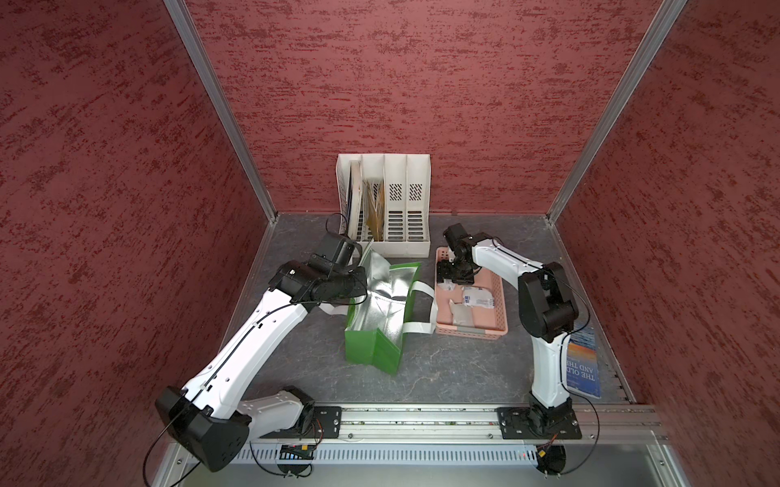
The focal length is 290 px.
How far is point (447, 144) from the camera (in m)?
1.016
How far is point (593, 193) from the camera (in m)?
1.028
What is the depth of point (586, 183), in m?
1.065
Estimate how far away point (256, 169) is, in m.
1.085
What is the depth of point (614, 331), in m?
0.924
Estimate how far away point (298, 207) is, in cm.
124.4
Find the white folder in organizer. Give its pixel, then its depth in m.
(355, 204), 1.000 m
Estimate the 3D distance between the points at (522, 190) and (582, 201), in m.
0.212
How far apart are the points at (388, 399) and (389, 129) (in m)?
0.815
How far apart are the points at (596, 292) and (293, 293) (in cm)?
101.1
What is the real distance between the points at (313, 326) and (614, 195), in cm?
103.2
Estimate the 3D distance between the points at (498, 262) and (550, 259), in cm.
56.6
